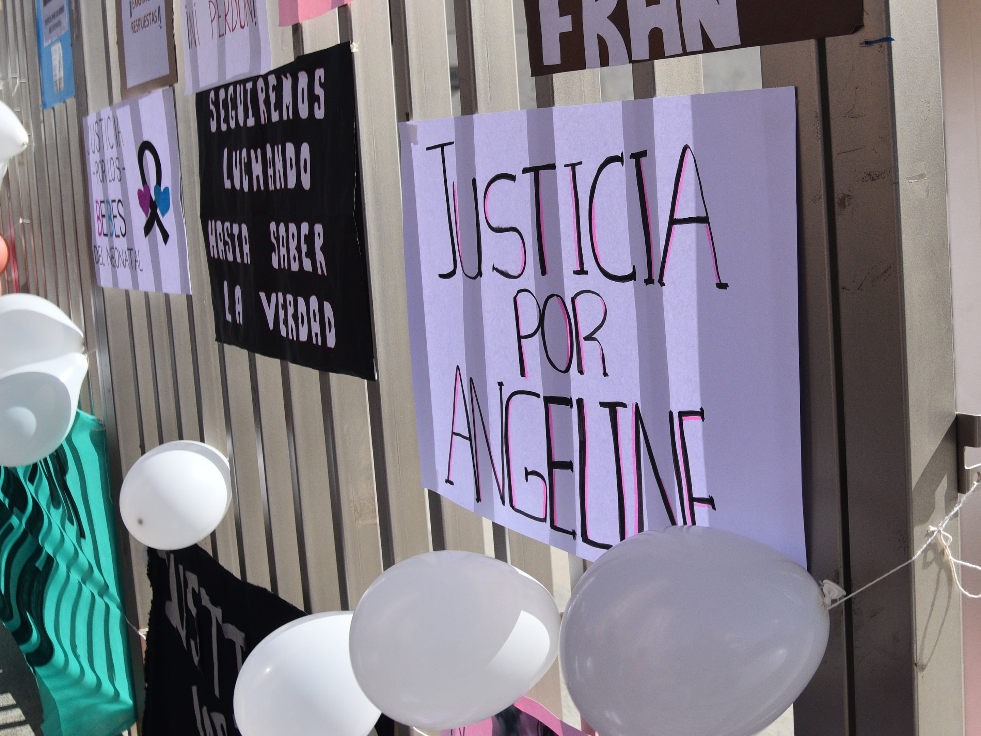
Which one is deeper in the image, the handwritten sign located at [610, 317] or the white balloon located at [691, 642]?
handwritten sign
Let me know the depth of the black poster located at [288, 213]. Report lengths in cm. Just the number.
197.5
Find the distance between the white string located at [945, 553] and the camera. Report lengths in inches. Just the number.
44.2
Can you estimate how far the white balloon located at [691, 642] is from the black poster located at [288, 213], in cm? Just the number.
112.2
